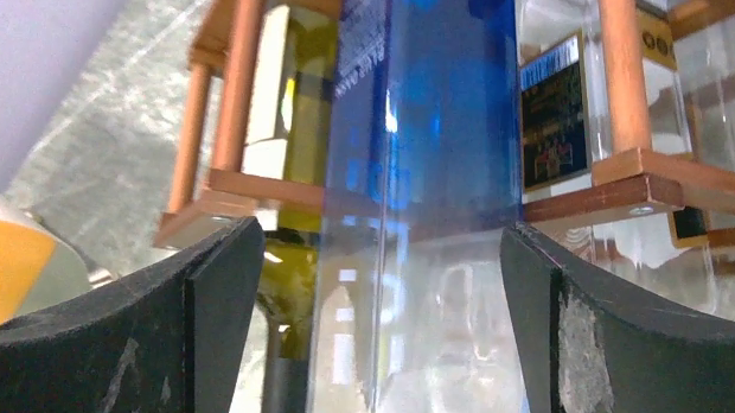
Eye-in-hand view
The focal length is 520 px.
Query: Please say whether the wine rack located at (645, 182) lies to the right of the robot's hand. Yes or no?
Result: Yes
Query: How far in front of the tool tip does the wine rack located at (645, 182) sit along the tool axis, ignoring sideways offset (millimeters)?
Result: 19 mm
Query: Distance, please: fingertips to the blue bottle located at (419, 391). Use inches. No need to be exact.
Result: 2 in
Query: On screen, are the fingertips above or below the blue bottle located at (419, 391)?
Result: Above
